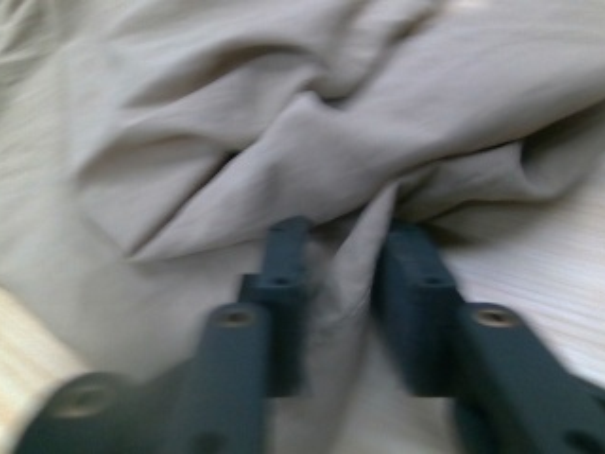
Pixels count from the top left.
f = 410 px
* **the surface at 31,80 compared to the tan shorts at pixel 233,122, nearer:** tan shorts at pixel 233,122
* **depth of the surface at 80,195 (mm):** 137
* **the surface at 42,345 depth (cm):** 11.1
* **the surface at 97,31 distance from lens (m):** 0.197
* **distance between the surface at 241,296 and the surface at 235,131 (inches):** 2.1
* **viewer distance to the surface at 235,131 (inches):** 4.5
